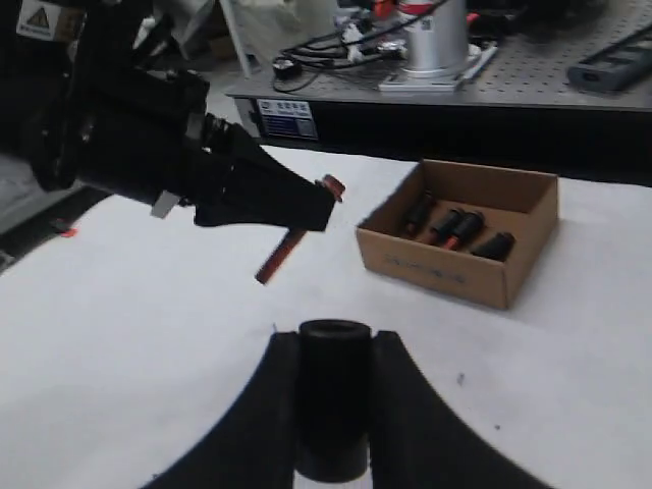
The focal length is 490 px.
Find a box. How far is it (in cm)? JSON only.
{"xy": [438, 267], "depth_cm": 44.9}
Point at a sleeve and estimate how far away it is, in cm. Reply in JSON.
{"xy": [333, 398], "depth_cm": 10.2}
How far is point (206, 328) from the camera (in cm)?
49.2
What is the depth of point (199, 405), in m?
0.415
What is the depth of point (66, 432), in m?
0.422
